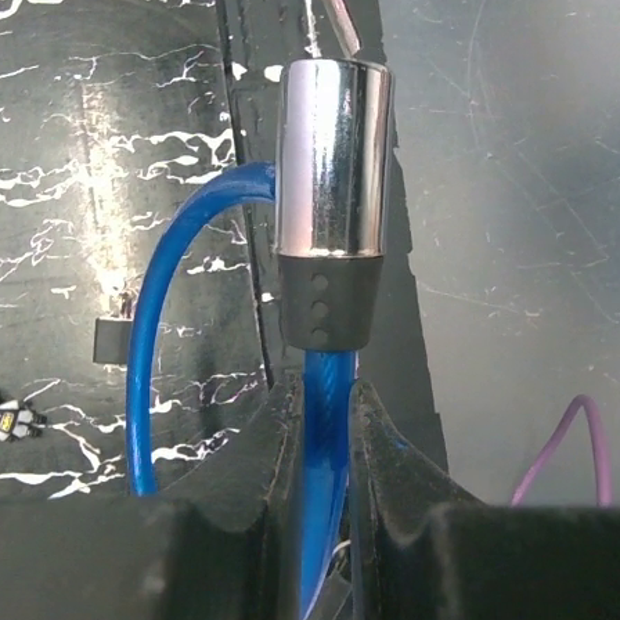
true width of the chrome cylinder at 335,93 (cm) = 2.2
approx. length of the chrome cylinder at 335,93 (cm) = 3.9
the chrome cylinder at 335,93 z distance from camera (cm) = 11.9
